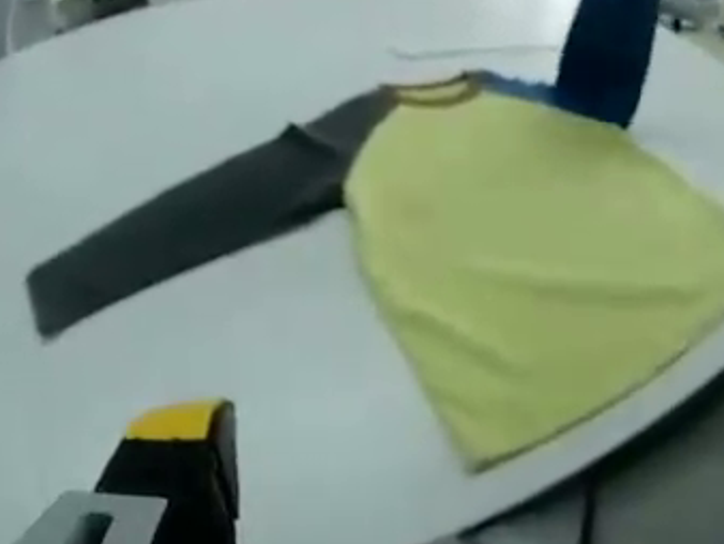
Give me the depth of pixel <680, 101>. Use a full sentence.
Answer: Pixel <680, 101> appears at a camera distance of 21.0 inches.
Depth reading at pixel <718, 41>? Use a full sentence.
Answer: The estimated depth of pixel <718, 41> from the camera is 121.5 inches.
what is distance of pixel <328, 480> to the camera
Use a full sentence.
Answer: The photo places pixel <328, 480> at a depth of 9.5 inches.
Compared to pixel <502, 198>, how much farther from the lens is pixel <249, 58>? Use a full sentence.
Answer: Compared with pixel <502, 198>, pixel <249, 58> is farther from the lens by 9.7 inches.
From this vantage point, how far off is pixel <420, 288>? Use a full sentence.
Answer: The z-distance from the camera to pixel <420, 288> is 12.9 inches.
What is the distance between the camera and pixel <234, 270>? Use a full sentence.
Answer: From the viewpoint of this photo, pixel <234, 270> is 13.9 inches away.
